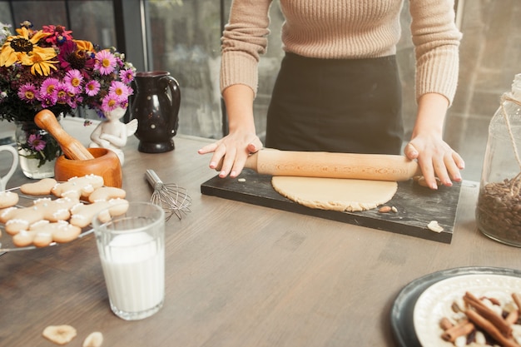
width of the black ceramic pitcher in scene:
10.5 centimetres
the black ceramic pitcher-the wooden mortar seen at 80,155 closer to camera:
the wooden mortar
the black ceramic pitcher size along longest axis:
17.8 centimetres
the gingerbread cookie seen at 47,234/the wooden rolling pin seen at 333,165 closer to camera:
the gingerbread cookie
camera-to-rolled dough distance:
114.3 centimetres
